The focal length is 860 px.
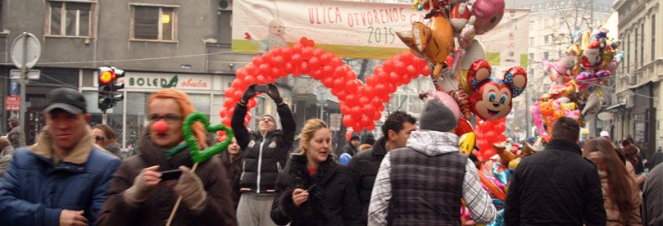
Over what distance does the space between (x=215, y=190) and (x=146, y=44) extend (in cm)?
2628

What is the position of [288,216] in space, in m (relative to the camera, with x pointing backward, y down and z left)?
(-6.25, 0.75, 0.31)

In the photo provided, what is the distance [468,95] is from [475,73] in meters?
0.29

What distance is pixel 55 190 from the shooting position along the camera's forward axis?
14.1ft

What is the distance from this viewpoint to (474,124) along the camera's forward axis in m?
10.5

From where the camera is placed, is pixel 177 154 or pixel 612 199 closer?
pixel 177 154

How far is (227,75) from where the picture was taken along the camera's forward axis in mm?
30125

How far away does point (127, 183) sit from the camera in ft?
13.5

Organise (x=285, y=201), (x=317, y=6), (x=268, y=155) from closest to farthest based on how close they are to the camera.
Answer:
(x=285, y=201) → (x=268, y=155) → (x=317, y=6)

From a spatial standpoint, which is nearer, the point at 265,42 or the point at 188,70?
the point at 265,42

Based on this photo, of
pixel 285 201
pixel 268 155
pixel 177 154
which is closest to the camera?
pixel 177 154

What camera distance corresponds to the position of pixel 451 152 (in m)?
5.29

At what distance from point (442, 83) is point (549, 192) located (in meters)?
4.66

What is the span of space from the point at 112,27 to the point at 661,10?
21267 millimetres

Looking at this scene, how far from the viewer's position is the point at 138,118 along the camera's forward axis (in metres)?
29.7

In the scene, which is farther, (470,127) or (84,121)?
(470,127)

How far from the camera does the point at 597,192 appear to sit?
6.05 metres

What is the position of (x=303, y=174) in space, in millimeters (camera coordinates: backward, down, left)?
(-6352, 448, 205)

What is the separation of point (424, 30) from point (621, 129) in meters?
41.3

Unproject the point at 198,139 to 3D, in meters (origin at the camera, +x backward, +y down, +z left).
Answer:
(-4.23, 0.13, 0.65)

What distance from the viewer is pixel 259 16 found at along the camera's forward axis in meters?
14.0

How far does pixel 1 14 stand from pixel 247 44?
18346 millimetres

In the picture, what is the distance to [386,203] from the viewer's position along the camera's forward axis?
540 centimetres
